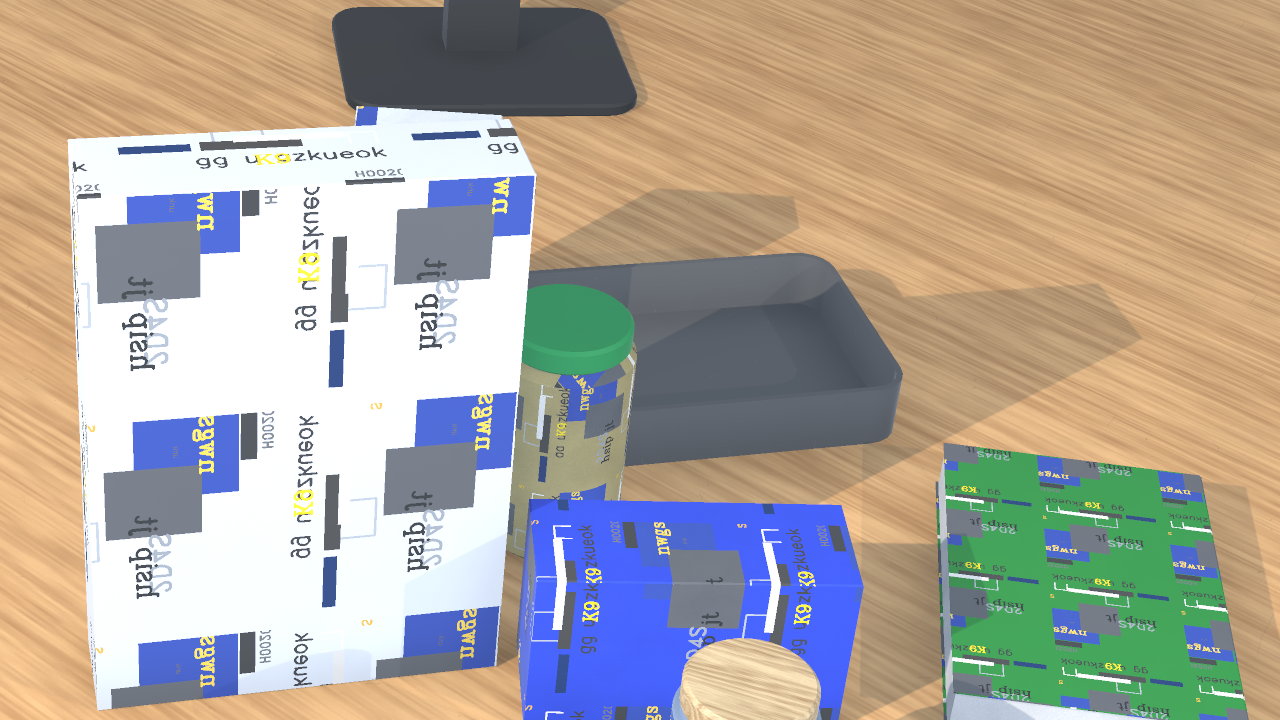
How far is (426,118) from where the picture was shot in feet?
4.528

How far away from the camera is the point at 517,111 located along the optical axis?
1759mm

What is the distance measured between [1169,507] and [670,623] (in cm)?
35.4

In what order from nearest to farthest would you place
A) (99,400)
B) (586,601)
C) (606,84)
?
1. (99,400)
2. (586,601)
3. (606,84)

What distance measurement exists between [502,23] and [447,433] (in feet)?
2.387

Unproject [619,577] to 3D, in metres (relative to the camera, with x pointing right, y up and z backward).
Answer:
(-0.010, -0.107, -1.165)

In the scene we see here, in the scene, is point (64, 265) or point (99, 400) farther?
point (64, 265)

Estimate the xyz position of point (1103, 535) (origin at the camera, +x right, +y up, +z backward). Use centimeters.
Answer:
(26.3, -10.0, -134.5)

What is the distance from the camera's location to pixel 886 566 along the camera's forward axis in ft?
4.430

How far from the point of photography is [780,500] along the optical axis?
1393mm

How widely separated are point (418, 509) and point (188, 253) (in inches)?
7.55

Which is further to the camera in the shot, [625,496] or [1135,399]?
[1135,399]

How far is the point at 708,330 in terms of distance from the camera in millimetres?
1536

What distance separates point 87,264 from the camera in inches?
41.16

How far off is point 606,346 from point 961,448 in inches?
10.42

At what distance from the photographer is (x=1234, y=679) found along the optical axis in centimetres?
124.9

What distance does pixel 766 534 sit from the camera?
1205mm
